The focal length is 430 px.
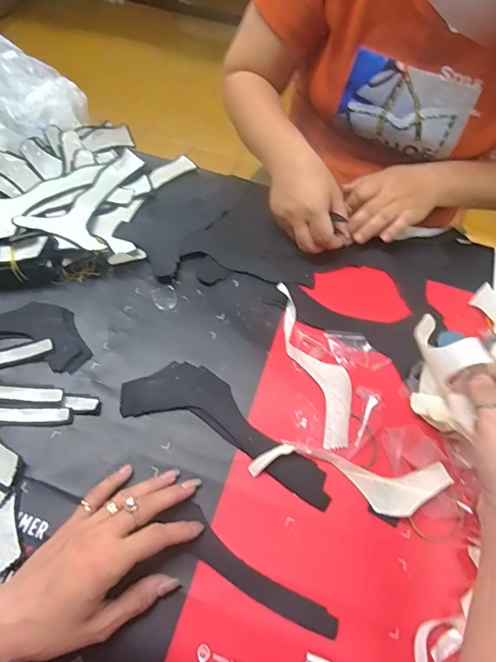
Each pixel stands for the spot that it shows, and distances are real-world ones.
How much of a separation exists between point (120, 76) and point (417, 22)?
1464mm

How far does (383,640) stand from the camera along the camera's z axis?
1.109 ft

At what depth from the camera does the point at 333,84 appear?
53.0cm

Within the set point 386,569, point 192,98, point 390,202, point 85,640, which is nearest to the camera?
point 85,640

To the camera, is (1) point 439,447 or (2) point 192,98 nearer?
(1) point 439,447

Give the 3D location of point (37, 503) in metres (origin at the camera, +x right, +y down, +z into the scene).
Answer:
(-0.174, 0.142, 0.366)

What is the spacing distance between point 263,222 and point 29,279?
0.27 meters

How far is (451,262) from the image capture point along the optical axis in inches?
20.19

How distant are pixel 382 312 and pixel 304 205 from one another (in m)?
0.14

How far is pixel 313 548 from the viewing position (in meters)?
0.36

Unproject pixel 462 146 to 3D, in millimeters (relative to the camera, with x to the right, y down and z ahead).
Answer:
(262, -225, 520)

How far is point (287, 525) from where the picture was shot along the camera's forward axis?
14.62 inches

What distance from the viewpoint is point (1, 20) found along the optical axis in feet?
6.11

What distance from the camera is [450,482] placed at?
384 mm

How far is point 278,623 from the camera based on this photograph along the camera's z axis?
1.109 feet

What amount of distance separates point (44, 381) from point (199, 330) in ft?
0.51

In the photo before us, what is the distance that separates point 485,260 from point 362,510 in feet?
1.10

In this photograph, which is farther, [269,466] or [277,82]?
[277,82]

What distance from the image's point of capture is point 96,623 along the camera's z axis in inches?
12.16

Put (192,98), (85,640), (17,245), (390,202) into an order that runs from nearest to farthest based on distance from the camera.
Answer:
(85,640)
(17,245)
(390,202)
(192,98)

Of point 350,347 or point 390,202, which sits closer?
point 350,347

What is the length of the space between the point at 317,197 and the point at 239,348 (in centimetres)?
17.9

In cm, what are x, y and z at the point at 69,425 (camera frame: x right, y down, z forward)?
(-16.1, 8.5, 39.7)
